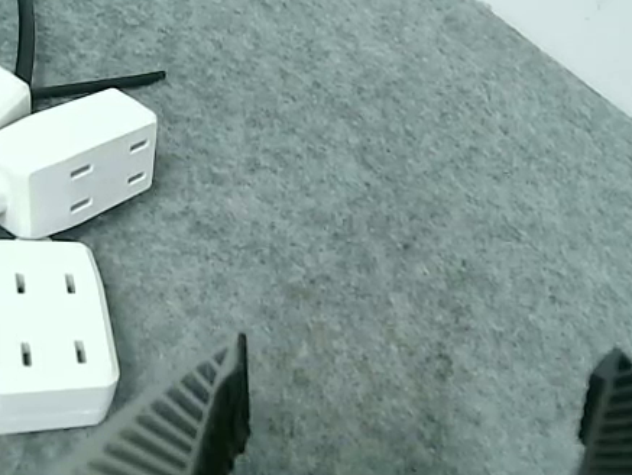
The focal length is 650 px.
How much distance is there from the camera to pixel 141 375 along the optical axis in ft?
0.604

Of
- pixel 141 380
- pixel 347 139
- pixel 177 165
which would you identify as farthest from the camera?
pixel 347 139

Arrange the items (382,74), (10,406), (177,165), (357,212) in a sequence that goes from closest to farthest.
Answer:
(10,406) → (177,165) → (357,212) → (382,74)

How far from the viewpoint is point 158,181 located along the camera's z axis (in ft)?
0.728

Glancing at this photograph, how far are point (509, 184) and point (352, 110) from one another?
0.297 feet

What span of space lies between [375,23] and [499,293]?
15.5 cm

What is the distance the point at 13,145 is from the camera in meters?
0.168

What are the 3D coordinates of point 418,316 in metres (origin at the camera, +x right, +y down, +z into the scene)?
(0.039, 0.030, 0.246)

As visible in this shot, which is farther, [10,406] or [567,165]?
[567,165]

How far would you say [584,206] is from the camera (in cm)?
34.5

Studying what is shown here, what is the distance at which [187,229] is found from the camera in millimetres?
217

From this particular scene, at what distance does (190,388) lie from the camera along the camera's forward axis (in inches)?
4.03

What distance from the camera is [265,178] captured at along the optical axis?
24.6 cm

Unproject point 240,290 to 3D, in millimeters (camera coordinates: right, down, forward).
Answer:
(-25, 17, 215)

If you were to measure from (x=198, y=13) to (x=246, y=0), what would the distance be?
0.097 ft

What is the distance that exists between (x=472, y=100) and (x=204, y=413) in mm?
286

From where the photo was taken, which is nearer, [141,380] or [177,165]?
[141,380]

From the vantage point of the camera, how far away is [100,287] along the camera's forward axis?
0.170 metres

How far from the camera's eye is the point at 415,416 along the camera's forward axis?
0.728ft

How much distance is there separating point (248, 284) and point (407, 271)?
0.231 feet

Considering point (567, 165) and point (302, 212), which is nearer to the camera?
point (302, 212)

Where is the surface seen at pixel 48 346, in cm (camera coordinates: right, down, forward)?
(-6.2, 2.5, 15.1)

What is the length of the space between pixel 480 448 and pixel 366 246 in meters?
0.084
